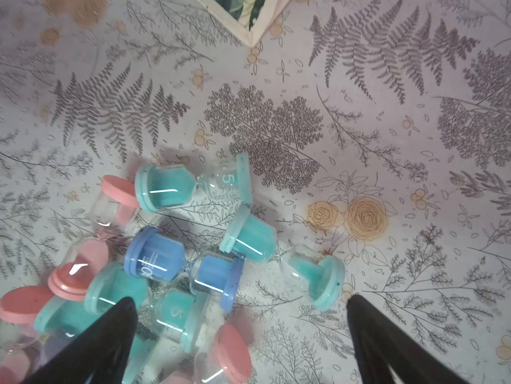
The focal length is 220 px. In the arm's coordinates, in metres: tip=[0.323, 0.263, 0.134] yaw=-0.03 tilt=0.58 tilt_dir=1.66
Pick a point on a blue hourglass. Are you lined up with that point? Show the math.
Blue hourglass: at (183, 263)
Where the gripper would land: (249, 263)
Offset right in the picture ≈ -0.062 m
Offset up in the picture ≈ -0.003 m
Picture right, in the arm's axes = (cos(yaw), sin(yaw)) = (cos(-0.03), sin(-0.03)) = (1.000, -0.030)
Picture up, in the arm's axes = (-sin(yaw), cos(yaw)) = (0.030, 1.000)
Move = offset right * picture right + offset up * picture up = -0.062 * (1.000, -0.030) + (-0.003) * (0.030, 1.000) = (-0.062, -0.001) m
Target = tip + move = (0.323, 0.263) + (-0.062, -0.001) = (0.261, 0.262) m
Length of the move = sqrt((-0.062)^2 + (-0.001)^2) = 0.062 m
Lined up (within 0.02 m)? 0.062 >= 0.02, so no
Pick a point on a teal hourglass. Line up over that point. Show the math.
Teal hourglass: at (253, 239)
Where the gripper would land: (249, 263)
Offset right in the picture ≈ 0.003 m
Offset up in the picture ≈ 0.021 m
Picture right, in the arm's axes = (cos(yaw), sin(yaw)) = (cos(-0.03), sin(-0.03)) = (1.000, -0.030)
Picture up, in the arm's axes = (-sin(yaw), cos(yaw)) = (0.030, 1.000)
Move = offset right * picture right + offset up * picture up = 0.003 * (1.000, -0.030) + 0.021 * (0.030, 1.000) = (0.004, 0.021) m
Target = tip + move = (0.323, 0.263) + (0.004, 0.021) = (0.327, 0.284) m
Length of the move = sqrt(0.004^2 + 0.021^2) = 0.021 m
Lined up before moving (within 0.02 m)? 0.021 >= 0.02, so no
